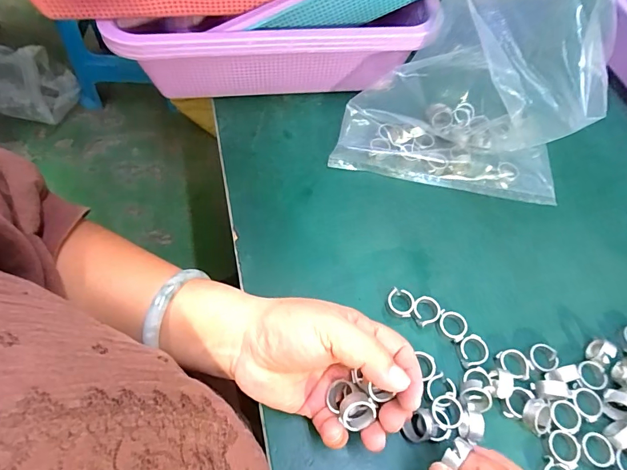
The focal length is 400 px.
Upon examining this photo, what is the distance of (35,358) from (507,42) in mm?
329

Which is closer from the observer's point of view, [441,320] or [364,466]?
[364,466]

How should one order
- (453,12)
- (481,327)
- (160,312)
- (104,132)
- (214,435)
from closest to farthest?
(214,435), (160,312), (481,327), (453,12), (104,132)

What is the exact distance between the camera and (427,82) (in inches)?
15.84

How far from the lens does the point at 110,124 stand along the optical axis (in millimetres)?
1357

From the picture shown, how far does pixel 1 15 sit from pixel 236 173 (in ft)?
6.749

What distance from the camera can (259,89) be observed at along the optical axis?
1.334 feet

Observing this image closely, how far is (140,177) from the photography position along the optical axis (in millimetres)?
1217

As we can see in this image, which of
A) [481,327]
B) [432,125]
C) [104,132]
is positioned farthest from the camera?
[104,132]

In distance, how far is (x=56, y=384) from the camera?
14.2 cm

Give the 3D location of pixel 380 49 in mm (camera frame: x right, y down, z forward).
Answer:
(61, -167, 358)

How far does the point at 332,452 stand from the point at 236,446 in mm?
83

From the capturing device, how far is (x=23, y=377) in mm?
137

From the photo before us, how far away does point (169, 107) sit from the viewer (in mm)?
1364

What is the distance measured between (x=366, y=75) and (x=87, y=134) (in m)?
1.238

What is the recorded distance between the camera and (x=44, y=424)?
0.131 meters

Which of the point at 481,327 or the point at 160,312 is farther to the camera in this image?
the point at 481,327

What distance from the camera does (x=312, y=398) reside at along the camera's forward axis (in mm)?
255

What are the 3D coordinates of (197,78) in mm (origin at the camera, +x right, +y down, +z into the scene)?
(-109, -147, 373)

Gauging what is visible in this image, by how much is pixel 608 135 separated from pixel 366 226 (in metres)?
0.287

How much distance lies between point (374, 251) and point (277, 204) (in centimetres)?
9.6

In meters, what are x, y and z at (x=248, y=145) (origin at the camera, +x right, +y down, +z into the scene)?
(-0.064, -0.088, 0.389)

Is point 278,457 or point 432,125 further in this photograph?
point 432,125
